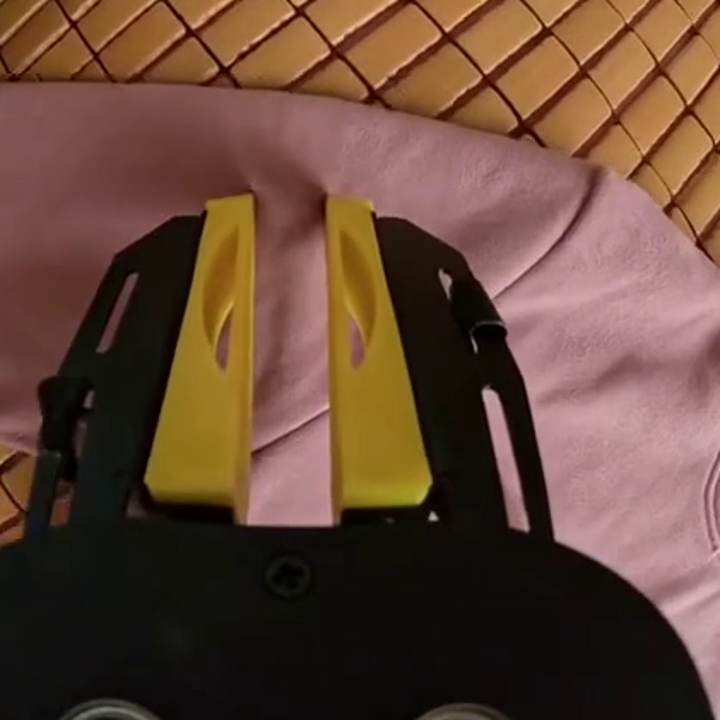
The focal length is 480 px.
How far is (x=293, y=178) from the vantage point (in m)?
0.173

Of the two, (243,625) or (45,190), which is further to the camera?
(45,190)

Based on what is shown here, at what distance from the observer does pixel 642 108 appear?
0.618ft

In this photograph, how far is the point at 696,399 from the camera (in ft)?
0.679

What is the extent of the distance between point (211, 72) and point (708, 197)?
0.250m

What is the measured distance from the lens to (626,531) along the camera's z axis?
228 mm

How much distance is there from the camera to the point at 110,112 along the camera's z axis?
0.164 m

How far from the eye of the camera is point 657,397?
207 mm

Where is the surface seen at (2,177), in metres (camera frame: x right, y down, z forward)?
(-0.163, -0.072, 0.167)

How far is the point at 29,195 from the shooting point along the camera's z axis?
17.0cm

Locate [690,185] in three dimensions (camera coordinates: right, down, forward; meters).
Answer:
(0.166, -0.071, 0.198)

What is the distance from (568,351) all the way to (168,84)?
0.204m

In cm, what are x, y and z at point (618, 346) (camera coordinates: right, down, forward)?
(11.3, 0.0, 20.0)

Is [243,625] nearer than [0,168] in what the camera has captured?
Yes

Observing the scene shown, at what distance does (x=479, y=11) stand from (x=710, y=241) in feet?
0.531

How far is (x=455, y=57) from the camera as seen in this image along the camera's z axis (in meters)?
0.177

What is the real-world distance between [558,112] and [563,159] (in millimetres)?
30

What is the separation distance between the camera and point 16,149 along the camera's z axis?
0.165m

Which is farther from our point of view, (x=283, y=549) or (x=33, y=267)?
(x=33, y=267)

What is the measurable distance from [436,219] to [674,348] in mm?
129

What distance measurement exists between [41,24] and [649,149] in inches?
12.15
